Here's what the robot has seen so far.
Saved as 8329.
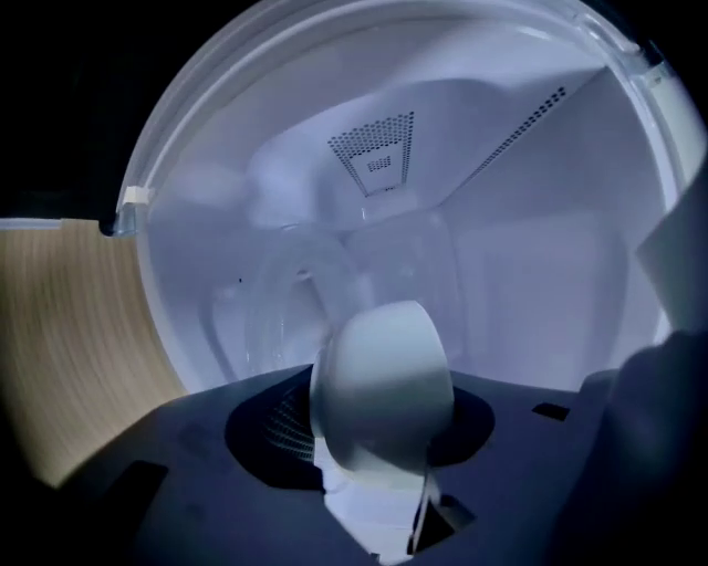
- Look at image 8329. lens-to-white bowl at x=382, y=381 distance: 6.7 cm
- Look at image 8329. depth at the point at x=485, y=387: 5.6 cm
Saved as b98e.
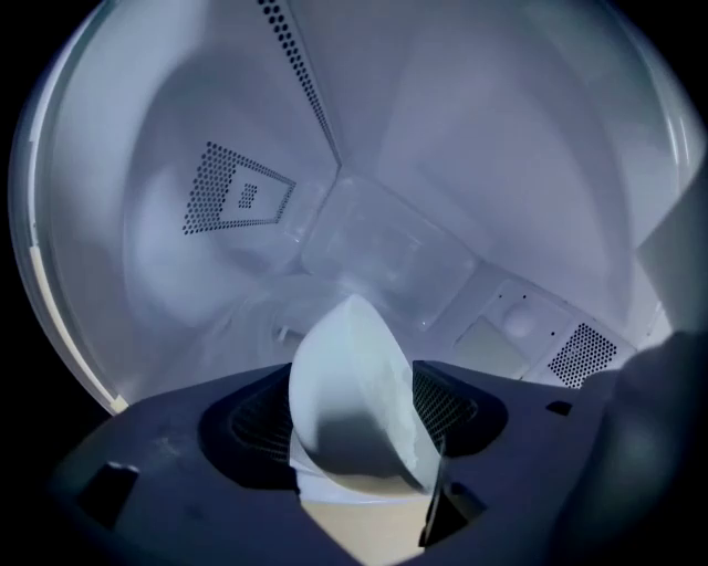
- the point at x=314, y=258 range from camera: 26.7 cm
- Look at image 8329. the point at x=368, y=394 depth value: 6.6 cm
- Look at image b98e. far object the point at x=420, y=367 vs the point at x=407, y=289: The point at x=407, y=289
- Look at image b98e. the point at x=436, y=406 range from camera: 6.1 cm
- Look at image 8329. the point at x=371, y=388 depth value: 6.7 cm
